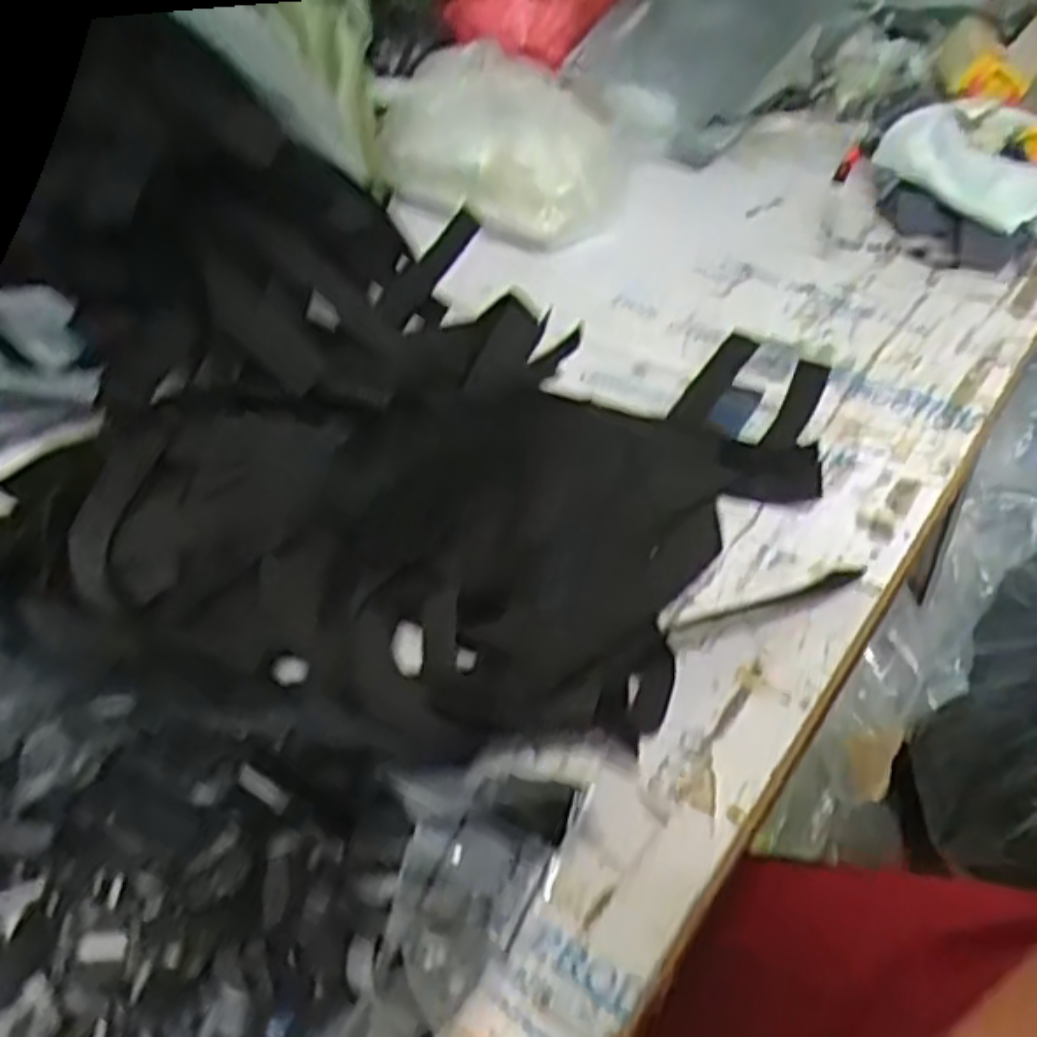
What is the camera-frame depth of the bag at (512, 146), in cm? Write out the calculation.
Edges: (373, 90), (622, 179)
Physical span parallel to the image plane ≈ 22.6 cm
Span in the image = √((622 − 373)² + (179 − 90)²) = 264 px
Focal length ≈ 980 px
Depth = focal length × physical span ÷ span in the image = 980 × 22.6 ÷ 264 = 83.9 cm
